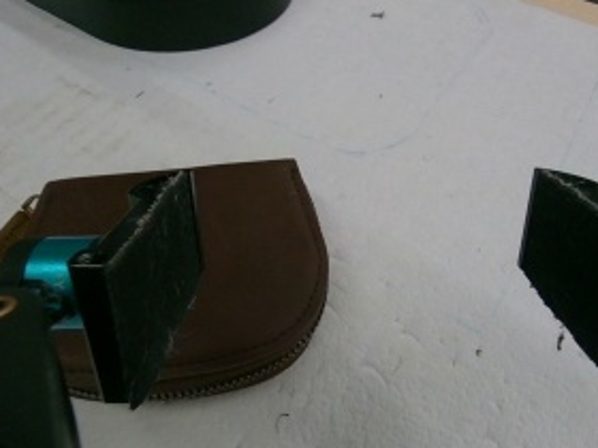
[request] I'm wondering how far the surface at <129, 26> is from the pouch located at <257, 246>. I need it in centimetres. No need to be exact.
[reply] around 18cm
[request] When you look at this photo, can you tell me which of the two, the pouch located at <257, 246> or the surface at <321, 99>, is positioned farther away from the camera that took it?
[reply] the surface at <321, 99>
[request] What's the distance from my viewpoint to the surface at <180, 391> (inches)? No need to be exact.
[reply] around 6in
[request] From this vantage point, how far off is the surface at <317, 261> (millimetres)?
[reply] around 156mm
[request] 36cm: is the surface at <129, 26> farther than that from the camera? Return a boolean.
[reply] false
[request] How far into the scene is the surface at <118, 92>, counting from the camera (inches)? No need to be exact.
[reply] around 10in
